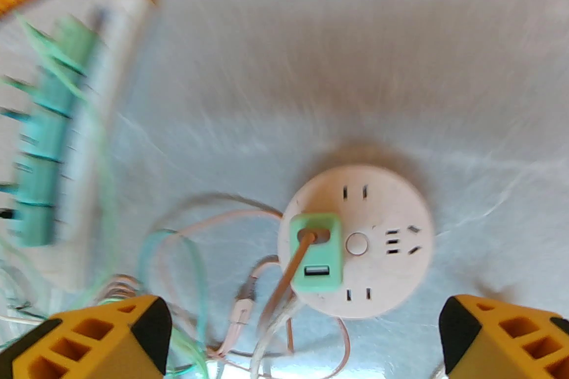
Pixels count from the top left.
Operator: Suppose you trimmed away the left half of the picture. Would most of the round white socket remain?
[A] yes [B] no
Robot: [A] yes
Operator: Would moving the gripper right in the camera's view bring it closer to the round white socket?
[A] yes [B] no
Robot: [A] yes
